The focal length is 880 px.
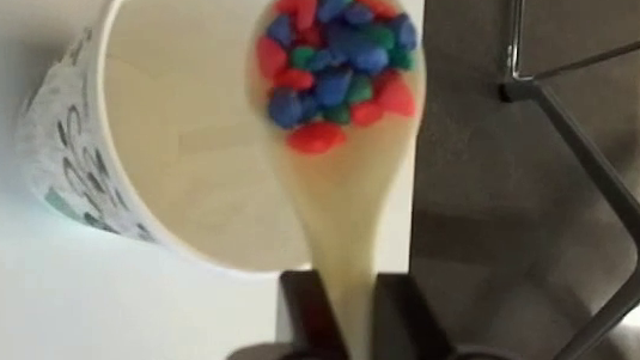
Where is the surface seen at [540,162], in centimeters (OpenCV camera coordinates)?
(34.4, -2.6, 147.9)

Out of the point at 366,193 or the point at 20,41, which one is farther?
the point at 20,41

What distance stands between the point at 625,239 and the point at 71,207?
1447 millimetres

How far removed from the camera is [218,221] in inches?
10.59

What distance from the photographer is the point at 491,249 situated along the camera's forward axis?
1409 millimetres

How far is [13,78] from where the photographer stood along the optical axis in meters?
0.295

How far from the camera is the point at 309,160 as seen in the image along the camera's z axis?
0.551 feet

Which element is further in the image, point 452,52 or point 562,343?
point 562,343

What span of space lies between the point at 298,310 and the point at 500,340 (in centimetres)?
130.9

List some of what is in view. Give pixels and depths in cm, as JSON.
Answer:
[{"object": "whitish plastic spoon", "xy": [347, 191], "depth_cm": 16.7}]

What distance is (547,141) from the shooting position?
1.489 metres

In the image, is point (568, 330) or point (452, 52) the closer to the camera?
point (452, 52)

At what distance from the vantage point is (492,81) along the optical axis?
1427 millimetres

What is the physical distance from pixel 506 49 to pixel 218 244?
125.9 cm

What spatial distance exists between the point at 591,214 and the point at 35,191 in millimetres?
1359

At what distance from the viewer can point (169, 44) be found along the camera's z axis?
0.292 metres

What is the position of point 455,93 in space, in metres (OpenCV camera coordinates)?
(0.198, -0.127, 1.383)

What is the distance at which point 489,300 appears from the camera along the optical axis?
4.595 feet
